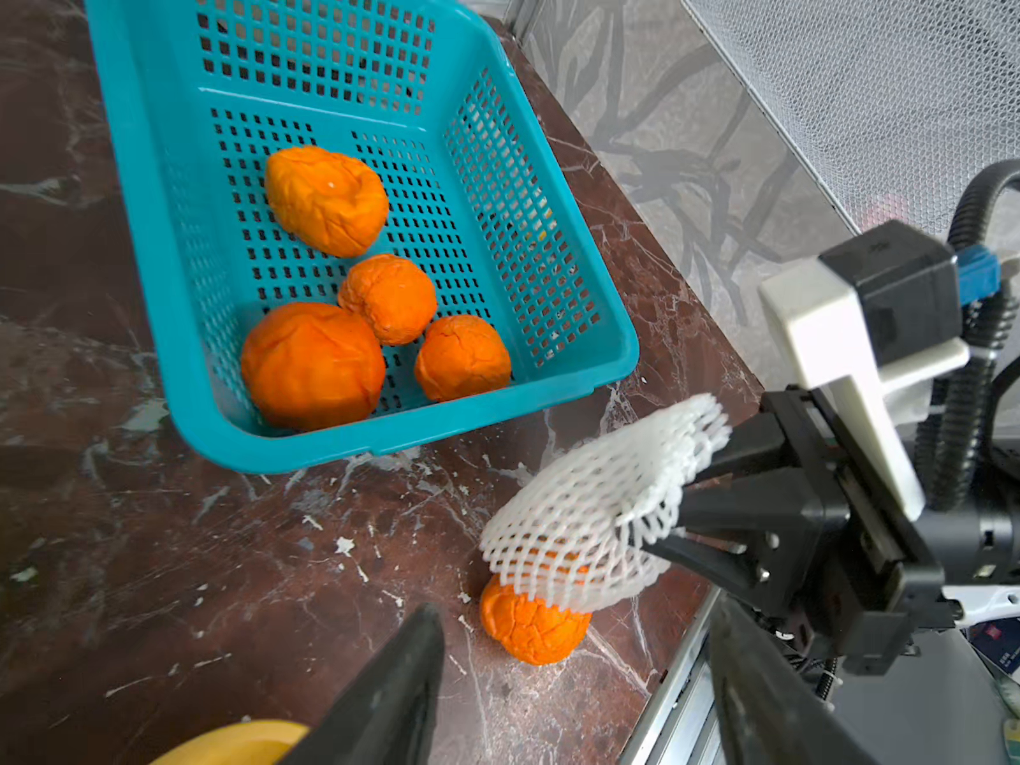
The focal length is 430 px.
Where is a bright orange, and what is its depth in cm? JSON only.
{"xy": [329, 203], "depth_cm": 28.3}
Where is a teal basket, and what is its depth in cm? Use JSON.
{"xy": [231, 81], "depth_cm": 32.6}
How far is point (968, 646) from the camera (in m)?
0.60
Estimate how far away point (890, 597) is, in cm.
14.1
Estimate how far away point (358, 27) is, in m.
0.35
